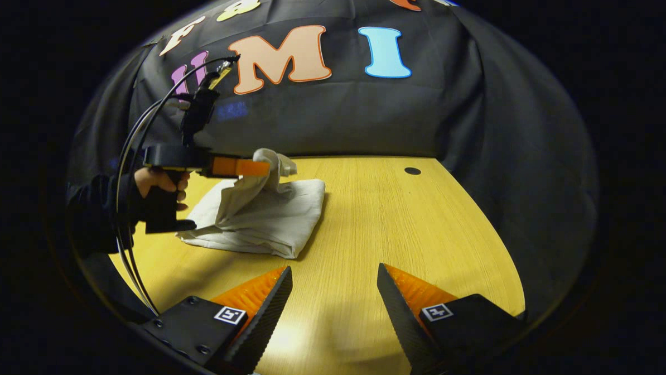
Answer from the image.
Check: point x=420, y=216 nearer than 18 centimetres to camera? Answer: No
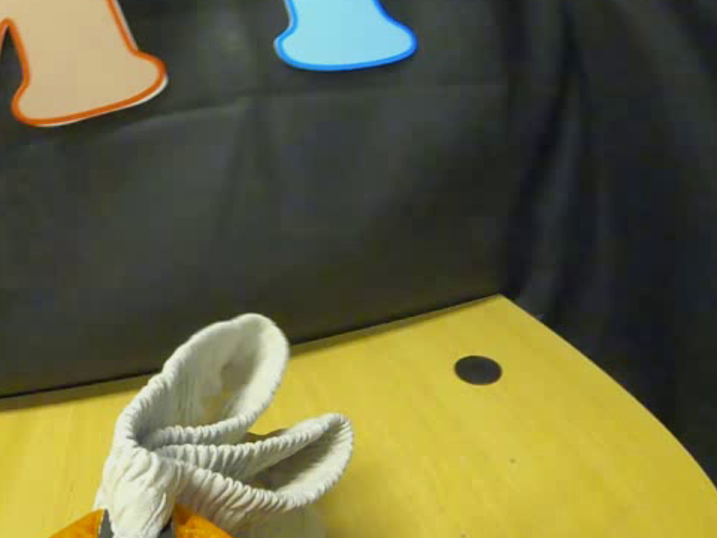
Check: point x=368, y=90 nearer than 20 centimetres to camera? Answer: No
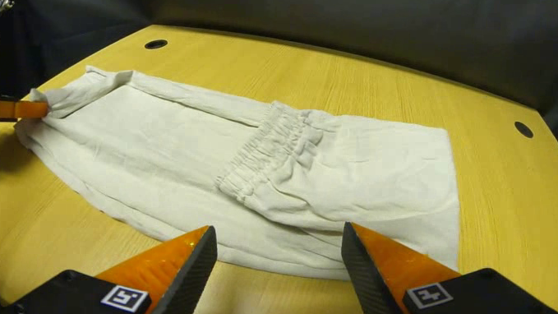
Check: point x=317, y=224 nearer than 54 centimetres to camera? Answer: Yes
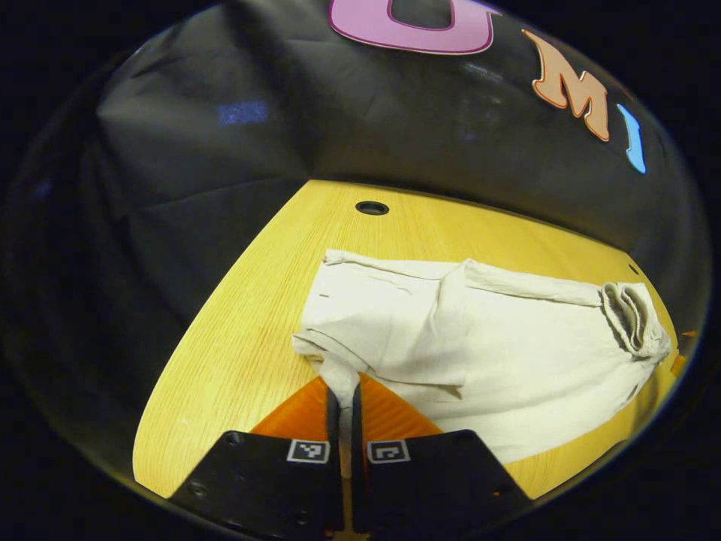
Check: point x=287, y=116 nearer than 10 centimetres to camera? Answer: No
